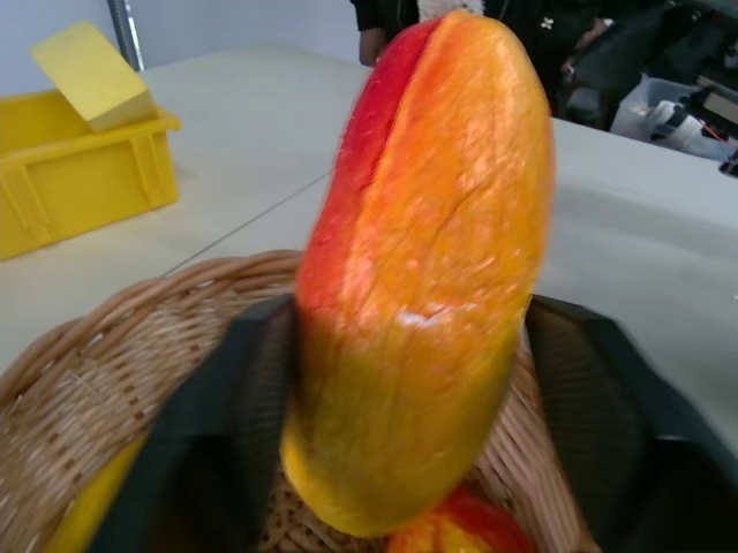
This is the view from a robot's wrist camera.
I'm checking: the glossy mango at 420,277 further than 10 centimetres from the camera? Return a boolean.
false
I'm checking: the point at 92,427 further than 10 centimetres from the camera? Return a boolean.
true
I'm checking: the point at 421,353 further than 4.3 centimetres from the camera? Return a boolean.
true
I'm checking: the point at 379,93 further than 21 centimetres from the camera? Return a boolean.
false
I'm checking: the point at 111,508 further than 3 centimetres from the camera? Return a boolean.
true
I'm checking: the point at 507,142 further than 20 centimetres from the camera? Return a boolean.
false
